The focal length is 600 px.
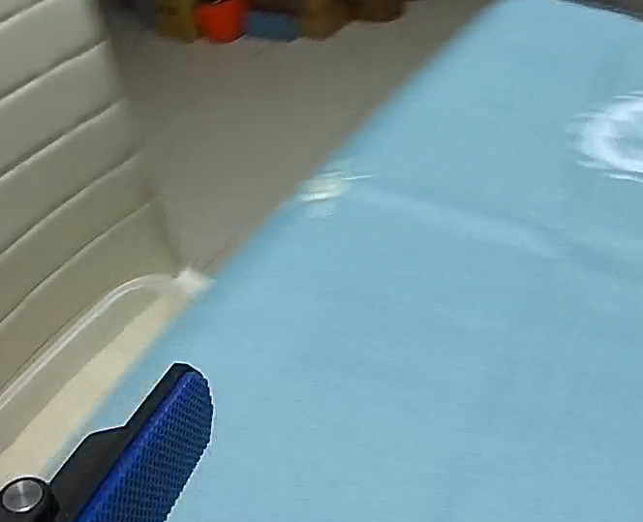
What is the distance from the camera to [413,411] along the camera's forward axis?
23.3 cm

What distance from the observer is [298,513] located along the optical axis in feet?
0.690

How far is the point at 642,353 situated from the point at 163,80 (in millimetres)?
2148

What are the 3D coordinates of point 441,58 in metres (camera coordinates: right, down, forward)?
(0.088, -0.154, 0.430)

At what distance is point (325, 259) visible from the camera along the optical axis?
0.981 feet

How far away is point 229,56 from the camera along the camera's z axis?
7.132 feet

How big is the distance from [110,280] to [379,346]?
1.588 ft

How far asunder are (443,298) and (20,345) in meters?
0.505

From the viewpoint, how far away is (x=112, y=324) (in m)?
0.508

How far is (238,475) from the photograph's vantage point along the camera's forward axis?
0.739ft

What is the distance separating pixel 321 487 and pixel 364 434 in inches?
1.10

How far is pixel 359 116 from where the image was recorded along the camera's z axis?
1749 mm

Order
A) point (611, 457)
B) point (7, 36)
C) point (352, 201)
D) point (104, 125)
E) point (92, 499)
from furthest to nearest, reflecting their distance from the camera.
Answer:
point (104, 125) → point (7, 36) → point (352, 201) → point (611, 457) → point (92, 499)

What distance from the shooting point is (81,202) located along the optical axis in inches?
23.18

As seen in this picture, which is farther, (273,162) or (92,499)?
(273,162)

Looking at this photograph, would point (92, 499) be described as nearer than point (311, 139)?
Yes

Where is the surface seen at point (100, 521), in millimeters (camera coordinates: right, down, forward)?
(-34, 38, 78)

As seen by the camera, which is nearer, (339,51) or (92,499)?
(92,499)

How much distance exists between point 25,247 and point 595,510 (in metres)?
0.551

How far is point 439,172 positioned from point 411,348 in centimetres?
12.1

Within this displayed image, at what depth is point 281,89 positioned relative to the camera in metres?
1.928

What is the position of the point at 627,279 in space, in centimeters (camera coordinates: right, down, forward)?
(14.4, 1.1, 25.7)

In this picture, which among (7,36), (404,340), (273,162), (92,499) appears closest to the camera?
(92,499)
